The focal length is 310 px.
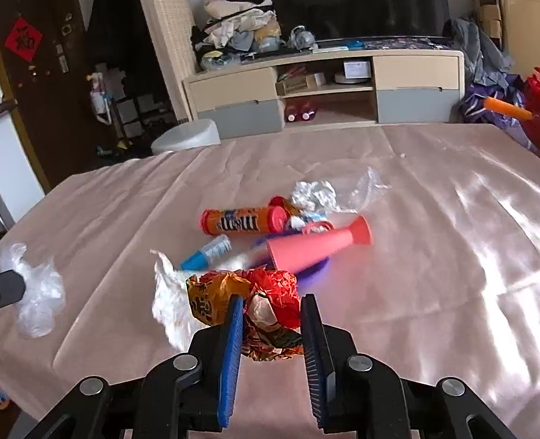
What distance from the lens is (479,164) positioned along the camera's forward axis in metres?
0.38

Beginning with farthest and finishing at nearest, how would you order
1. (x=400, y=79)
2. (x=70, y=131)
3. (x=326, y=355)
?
(x=70, y=131)
(x=400, y=79)
(x=326, y=355)

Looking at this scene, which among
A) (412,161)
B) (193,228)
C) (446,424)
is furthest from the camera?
(412,161)

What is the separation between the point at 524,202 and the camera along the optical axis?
28.8 cm

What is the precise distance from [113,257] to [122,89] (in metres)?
2.08

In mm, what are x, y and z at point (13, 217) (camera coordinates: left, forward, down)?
(1483, 1339, -26)

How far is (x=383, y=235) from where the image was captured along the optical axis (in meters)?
0.30

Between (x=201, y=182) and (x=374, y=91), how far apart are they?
1295mm

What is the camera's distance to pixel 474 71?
1229 millimetres

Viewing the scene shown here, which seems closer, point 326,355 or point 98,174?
point 326,355

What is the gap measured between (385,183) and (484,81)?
1463 millimetres

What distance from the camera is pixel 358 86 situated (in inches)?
57.10

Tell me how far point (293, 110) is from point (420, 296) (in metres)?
1.58

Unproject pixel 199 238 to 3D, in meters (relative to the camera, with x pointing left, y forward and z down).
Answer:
(0.084, 0.360, 0.022)

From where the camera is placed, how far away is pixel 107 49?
1760mm

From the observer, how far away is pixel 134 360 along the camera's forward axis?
0.23 metres

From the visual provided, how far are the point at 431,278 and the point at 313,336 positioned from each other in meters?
0.19

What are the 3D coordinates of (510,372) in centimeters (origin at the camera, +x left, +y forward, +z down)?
(-16.9, 14.8, 10.5)

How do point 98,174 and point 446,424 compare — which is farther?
point 98,174

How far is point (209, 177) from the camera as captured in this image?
1.636ft

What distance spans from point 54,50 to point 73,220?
7.615 feet

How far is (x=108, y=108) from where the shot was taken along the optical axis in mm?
1977

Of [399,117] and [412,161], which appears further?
[399,117]
